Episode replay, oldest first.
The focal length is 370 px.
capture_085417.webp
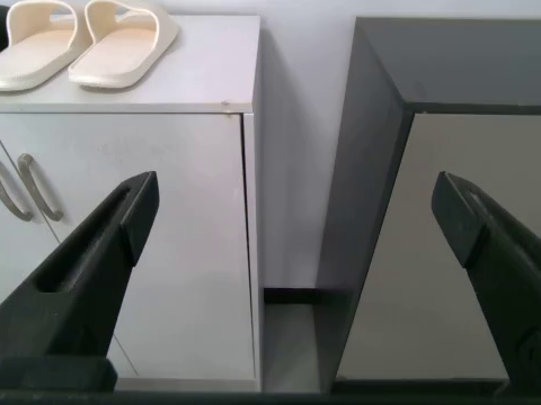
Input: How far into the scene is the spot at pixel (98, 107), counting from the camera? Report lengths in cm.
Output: 35.9
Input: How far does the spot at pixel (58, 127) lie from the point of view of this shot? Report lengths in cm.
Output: 37.3
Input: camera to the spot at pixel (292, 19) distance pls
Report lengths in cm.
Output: 57.6
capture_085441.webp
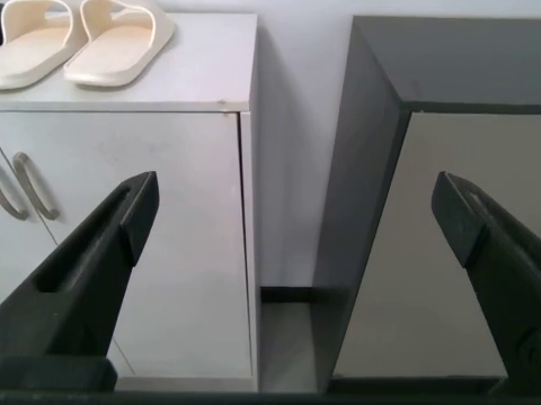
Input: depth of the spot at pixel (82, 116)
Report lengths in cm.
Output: 36.6
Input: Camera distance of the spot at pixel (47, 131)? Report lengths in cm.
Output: 37.4
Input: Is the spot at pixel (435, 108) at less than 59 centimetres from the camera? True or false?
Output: true
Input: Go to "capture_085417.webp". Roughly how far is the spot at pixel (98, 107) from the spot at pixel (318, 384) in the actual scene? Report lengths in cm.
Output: 78.6
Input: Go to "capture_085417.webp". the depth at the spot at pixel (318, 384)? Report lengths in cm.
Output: 87.2
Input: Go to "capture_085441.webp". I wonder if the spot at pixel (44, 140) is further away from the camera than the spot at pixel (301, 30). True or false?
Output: false
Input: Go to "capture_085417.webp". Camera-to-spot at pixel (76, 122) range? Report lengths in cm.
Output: 37.1
